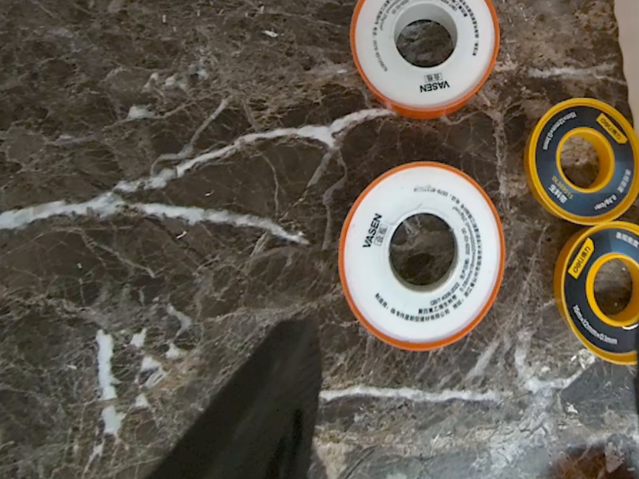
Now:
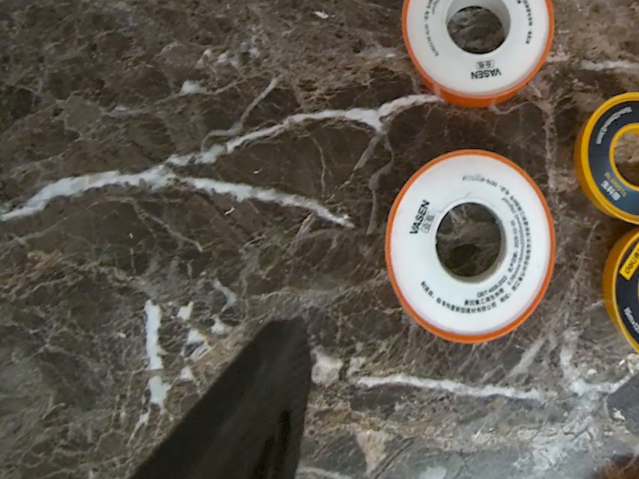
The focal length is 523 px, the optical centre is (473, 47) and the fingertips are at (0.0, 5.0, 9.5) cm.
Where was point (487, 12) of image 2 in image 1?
[436, 25]
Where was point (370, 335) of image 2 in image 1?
[327, 349]
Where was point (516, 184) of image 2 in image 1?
[467, 192]
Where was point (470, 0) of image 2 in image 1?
[418, 14]
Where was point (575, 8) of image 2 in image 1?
[521, 18]
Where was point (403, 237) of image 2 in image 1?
[357, 251]
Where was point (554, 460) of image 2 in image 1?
[511, 458]
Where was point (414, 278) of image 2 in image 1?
[368, 291]
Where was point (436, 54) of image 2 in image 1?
[385, 69]
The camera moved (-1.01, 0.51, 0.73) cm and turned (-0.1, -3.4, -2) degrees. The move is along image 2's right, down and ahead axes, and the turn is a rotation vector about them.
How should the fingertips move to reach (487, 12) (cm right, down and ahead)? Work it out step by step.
In image 1: (436, 25)
Lens distortion: small
Corrected for the turn = (436, 25) rotated by (0.1, 3.4, 2) degrees = (468, 23)
Disparity in x = 468 - 487 = -19 px
Pixels from centre = 468 - 473 = -5 px
Depth = (focal length · move right - pixels from centre · move ahead) / disparity = (523 · (-1.01) - (-5) · 0.73) / (-19) = (-528.23 - (-3.65)) / (-19) = -524.58 / (-19) = 27.6 cm
Right of the camera ≈ 0.7 cm
Down from the camera ≈ -1.7 cm
Offset = (right, down, depth) - fingertips = (0.7, -1.7, 27.6) - (0.0, 5.0, 9.5) = (0.7, -6.7, 18.1) cm
Between the fingers? no
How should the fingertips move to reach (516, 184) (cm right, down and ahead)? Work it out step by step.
In image 1: (467, 192)
Lens distortion: small
Corrected for the turn = (467, 192) rotated by (0.1, 3.4, 2) degrees = (493, 191)
Disparity in x = 493 - 516 = -23 px
Pixels from centre = 493 - 473 = 20 px
Depth = (focal length · move right - pixels from centre · move ahead) / disparity = (523 · (-1.01) - 20 · 0.73) / (-23) = (-528.23 - 14.6) / (-23) = -542.83 / (-23) = 23.6 cm
Right of the camera ≈ 2.0 cm
Down from the camera ≈ 5.8 cm
Offset = (right, down, depth) - fingertips = (2.0, 5.8, 23.6) - (0.0, 5.0, 9.5) = (2.0, 0.8, 14.1) cm
Between the fingers? no
